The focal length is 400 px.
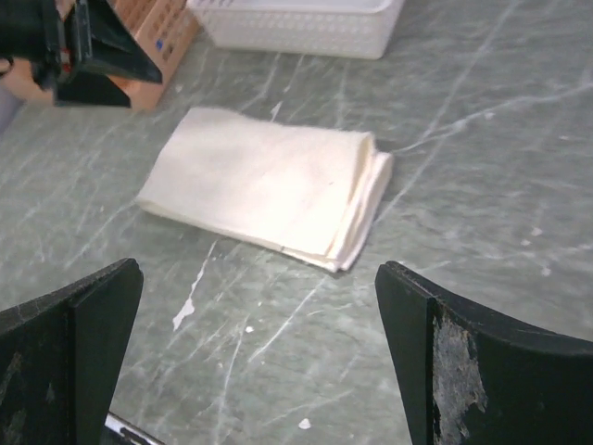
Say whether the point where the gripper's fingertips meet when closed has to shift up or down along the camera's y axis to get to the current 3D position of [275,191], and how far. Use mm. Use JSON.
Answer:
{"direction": "up", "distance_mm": 54}

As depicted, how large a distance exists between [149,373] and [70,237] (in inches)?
9.36

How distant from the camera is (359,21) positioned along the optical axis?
0.491 m

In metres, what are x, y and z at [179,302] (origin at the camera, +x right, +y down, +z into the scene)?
(-0.136, 0.093, 0.457)

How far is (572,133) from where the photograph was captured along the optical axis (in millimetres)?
436

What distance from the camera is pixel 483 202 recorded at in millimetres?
426

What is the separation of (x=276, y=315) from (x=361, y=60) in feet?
1.182

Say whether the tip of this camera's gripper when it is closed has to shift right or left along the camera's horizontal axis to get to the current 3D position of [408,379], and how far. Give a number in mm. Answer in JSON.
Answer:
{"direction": "right", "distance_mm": 46}

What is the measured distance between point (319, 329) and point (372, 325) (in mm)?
52

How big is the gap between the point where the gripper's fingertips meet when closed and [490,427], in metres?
0.091

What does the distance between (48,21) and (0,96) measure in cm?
49.1

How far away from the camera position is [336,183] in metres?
0.455

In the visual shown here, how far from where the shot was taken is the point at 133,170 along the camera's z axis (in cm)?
56.6

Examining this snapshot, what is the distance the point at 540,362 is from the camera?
0.060 meters

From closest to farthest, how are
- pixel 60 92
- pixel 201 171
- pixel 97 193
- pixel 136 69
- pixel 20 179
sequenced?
pixel 136 69
pixel 60 92
pixel 201 171
pixel 97 193
pixel 20 179

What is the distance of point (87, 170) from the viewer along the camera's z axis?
590mm

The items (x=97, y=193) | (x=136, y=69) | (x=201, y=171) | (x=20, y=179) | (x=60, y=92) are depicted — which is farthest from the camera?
(x=20, y=179)

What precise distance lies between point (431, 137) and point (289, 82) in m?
0.215

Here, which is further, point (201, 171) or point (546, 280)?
point (201, 171)

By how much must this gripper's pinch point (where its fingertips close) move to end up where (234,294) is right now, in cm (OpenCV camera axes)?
(-5.5, 6.2, 29.7)

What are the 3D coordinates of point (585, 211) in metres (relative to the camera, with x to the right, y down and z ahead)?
(0.276, -0.010, 0.399)

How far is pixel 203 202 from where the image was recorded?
1.590 ft

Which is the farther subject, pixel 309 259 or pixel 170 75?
pixel 170 75

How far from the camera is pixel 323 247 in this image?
43.2 cm

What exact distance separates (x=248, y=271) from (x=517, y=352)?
0.399 m

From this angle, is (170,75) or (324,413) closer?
(324,413)

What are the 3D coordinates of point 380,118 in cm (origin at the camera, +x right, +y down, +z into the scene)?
(10.3, -12.9, 50.3)
